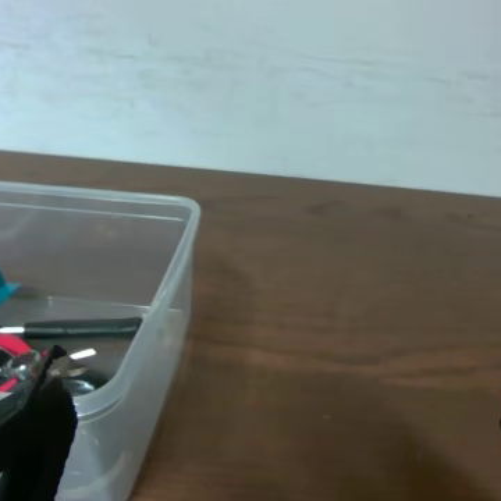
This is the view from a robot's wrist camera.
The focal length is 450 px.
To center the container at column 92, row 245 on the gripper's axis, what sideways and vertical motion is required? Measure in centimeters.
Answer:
Left 14.9 centimeters and down 7.0 centimeters.
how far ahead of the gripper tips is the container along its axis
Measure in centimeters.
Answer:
24.2 centimeters.
